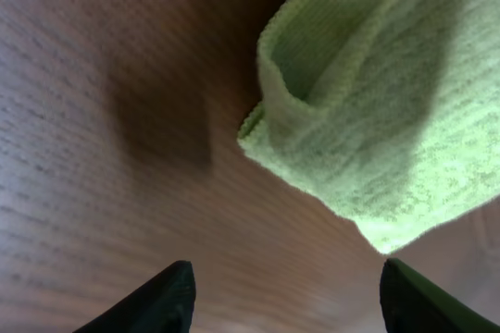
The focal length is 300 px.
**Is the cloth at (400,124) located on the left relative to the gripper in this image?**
nope

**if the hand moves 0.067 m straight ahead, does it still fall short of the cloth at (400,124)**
nope

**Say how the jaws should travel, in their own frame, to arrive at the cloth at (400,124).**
0.047 m to the right, 0.036 m up and 0.042 m forward

